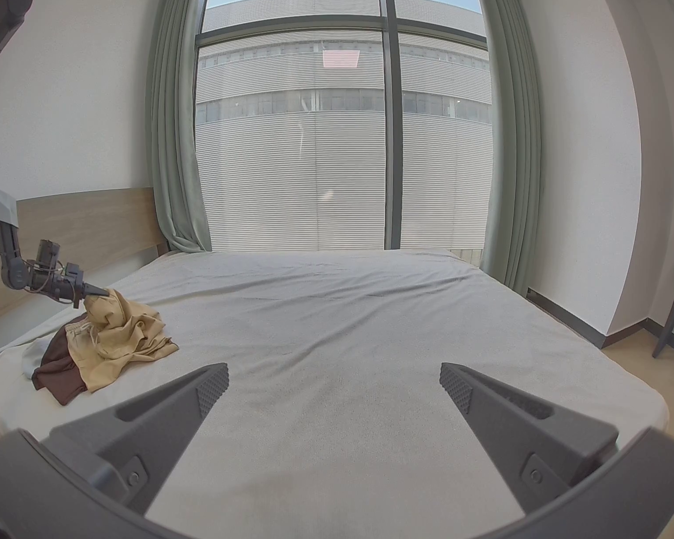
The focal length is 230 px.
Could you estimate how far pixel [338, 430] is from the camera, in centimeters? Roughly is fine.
I'd say 35cm.

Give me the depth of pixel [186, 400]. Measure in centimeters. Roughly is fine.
I'd say 7cm.

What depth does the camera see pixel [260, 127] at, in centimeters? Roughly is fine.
The camera is 135cm from pixel [260, 127].

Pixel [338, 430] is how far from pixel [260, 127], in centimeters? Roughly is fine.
Around 168cm.

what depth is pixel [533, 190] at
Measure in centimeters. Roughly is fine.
124cm.

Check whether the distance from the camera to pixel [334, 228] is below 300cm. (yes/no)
yes

